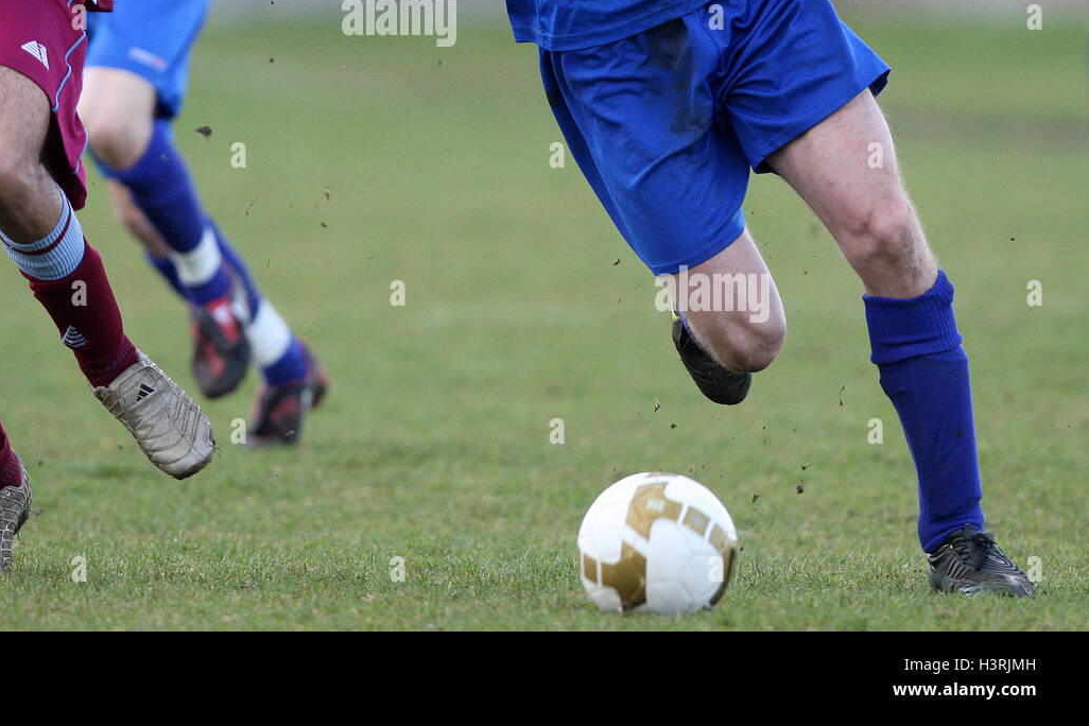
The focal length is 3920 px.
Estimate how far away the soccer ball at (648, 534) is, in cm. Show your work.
Endpoints: (577, 543), (737, 543)
Real size ≈ 31.6 cm
Apparent size = 737 - 577 = 160 px
Depth = focal length * real size / apparent size = 3920 * 31.6 / 160 = 774.2 cm
